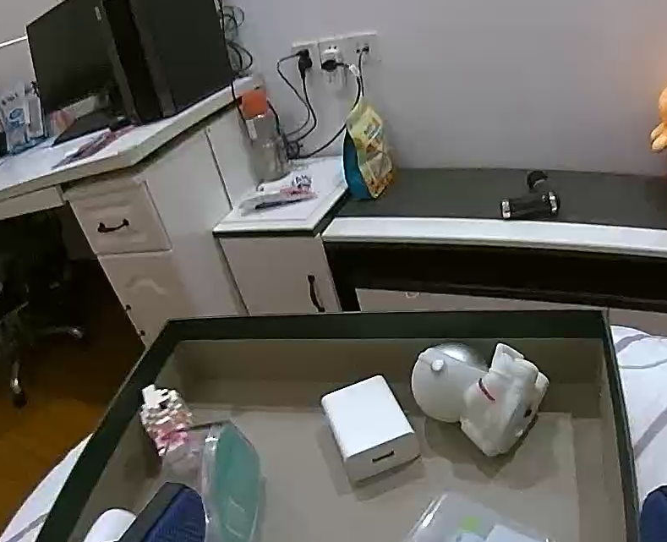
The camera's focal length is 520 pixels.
more distant: the point at (x=75, y=247) or the point at (x=373, y=120): The point at (x=75, y=247)
more distant: the point at (x=449, y=526) or the point at (x=652, y=172): The point at (x=652, y=172)
more distant: the point at (x=237, y=156) or the point at (x=410, y=17): The point at (x=237, y=156)
lens-to-point at (x=381, y=123) distance: 1.3 m
point-to-point distance the point at (x=449, y=526)–the point at (x=381, y=123): 1.2 m
straight-line distance the point at (x=237, y=156) to the point at (x=410, y=17): 0.6 m
est. distance the point at (x=373, y=120) to the point at (x=75, y=247): 1.6 m
